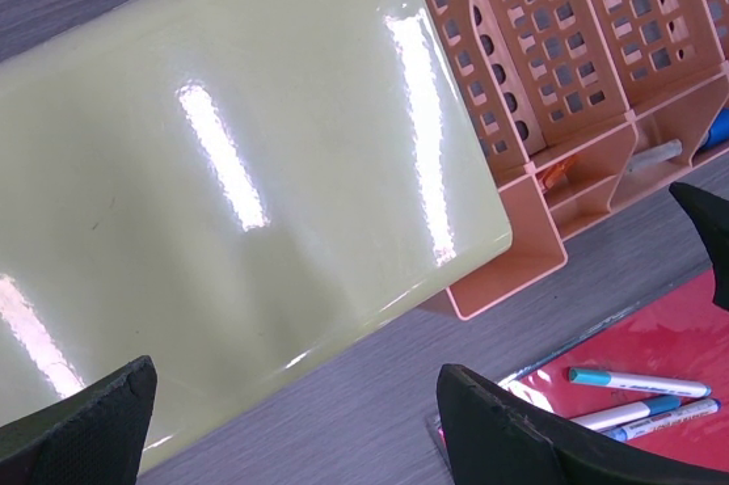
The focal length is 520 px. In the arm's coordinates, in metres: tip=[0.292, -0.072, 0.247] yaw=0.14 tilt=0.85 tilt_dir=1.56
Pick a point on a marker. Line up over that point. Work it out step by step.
Marker: pixel (581, 376)
Going straight down, the gripper lands at: (281, 346)
Offset right in the picture ≈ 0.265 m
Offset up in the picture ≈ -0.052 m
Picture right, in the arm's axes = (cos(yaw), sin(yaw)) = (cos(0.14), sin(0.14)) = (0.990, 0.140)
Picture up, in the arm's axes = (-sin(yaw), cos(yaw)) = (-0.140, 0.990)
Move = offset right × picture right + offset up × picture up = 0.265 × (0.990, 0.140) + (-0.052) × (-0.140, 0.990) = (0.270, -0.014) m
New position = tip + move = (0.292, -0.072) + (0.270, -0.014) = (0.562, -0.086) m
Distance to move = √(0.270² + (-0.014)²) = 0.270 m
Lined up already (within 0.02 m)? 0.270 ≥ 0.02, so no
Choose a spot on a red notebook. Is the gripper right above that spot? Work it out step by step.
Red notebook: pixel (677, 337)
Going straight down, the gripper lands at: (281, 346)
Offset right in the picture ≈ 0.365 m
Offset up in the picture ≈ -0.022 m
Picture right, in the arm's axes = (cos(yaw), sin(yaw)) = (cos(0.14), sin(0.14)) = (0.990, 0.140)
Picture up, in the arm's axes = (-sin(yaw), cos(yaw)) = (-0.140, 0.990)
Move = offset right × picture right + offset up × picture up = 0.365 × (0.990, 0.140) + (-0.022) × (-0.140, 0.990) = (0.364, 0.029) m
New position = tip + move = (0.292, -0.072) + (0.364, 0.029) = (0.656, -0.043) m
Distance to move = √(0.364² + 0.029²) = 0.365 m
Lined up (within 0.02 m)? 0.365 ≥ 0.02, so no
